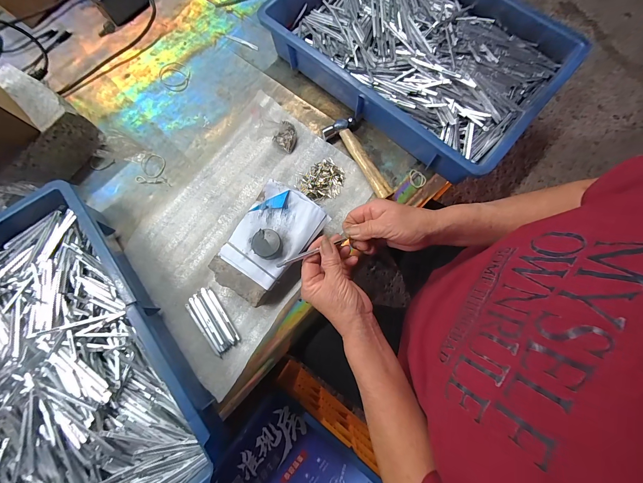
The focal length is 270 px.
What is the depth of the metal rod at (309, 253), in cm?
32.7
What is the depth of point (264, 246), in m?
0.361
